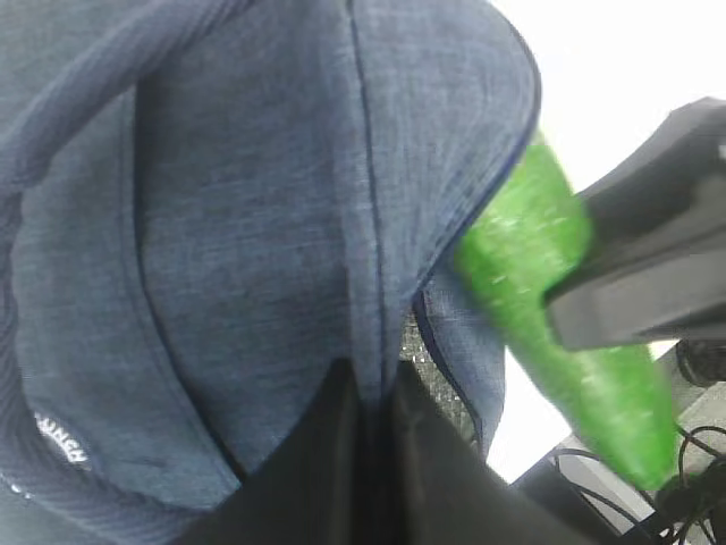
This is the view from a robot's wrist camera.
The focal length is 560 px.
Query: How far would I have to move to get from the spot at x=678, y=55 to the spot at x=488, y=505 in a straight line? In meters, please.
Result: 0.476 m
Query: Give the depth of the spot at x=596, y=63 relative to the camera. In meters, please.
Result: 0.418 m
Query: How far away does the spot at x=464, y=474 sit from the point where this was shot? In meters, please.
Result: 0.077 m
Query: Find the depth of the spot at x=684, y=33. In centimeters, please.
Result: 44.0 cm
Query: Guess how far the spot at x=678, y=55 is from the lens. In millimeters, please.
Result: 441 mm
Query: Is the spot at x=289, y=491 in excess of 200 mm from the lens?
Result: Nope
